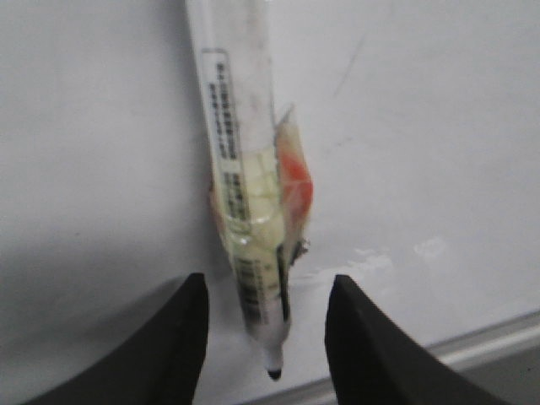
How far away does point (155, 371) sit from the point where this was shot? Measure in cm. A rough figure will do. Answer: 7 cm
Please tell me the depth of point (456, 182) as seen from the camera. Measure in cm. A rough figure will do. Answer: 14 cm
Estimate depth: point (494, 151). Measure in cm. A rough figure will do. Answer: 14 cm
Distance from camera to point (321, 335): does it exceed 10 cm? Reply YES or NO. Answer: YES
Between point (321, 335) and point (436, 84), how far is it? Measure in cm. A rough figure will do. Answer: 10 cm
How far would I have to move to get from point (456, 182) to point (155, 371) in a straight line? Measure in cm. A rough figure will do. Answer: 12 cm
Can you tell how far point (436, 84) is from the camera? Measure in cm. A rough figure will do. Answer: 12 cm
